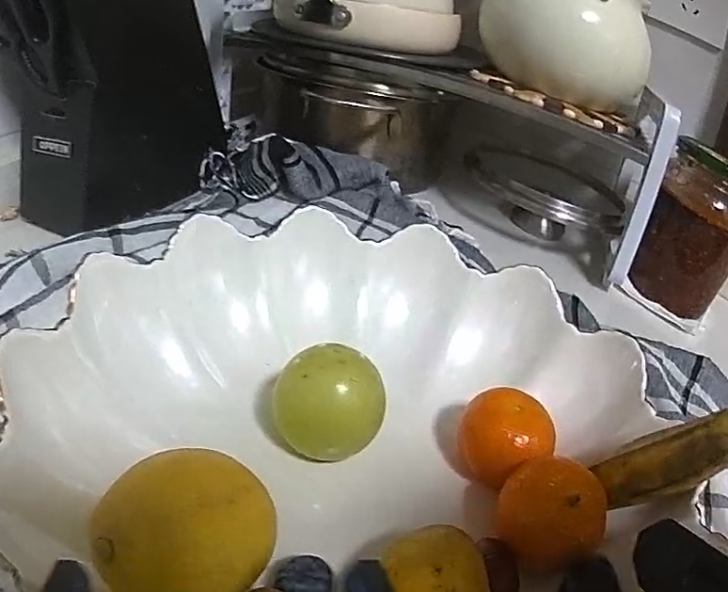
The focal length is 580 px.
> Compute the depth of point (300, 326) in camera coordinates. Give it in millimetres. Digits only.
293
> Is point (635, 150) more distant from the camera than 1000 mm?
nope
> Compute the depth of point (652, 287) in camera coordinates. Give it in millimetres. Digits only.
479
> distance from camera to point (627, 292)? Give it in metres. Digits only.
0.483
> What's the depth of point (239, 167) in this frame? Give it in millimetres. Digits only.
463
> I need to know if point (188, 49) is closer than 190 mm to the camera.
nope
